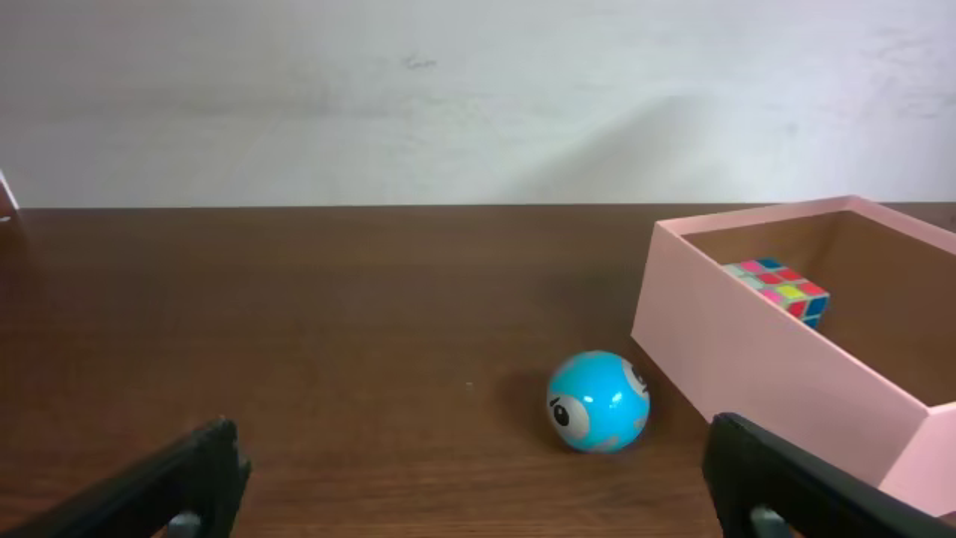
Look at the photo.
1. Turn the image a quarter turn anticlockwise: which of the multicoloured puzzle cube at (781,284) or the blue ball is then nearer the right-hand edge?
the blue ball
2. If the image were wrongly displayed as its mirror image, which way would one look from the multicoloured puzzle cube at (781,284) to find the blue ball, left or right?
right
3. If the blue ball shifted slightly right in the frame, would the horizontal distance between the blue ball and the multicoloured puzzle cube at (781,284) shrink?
yes
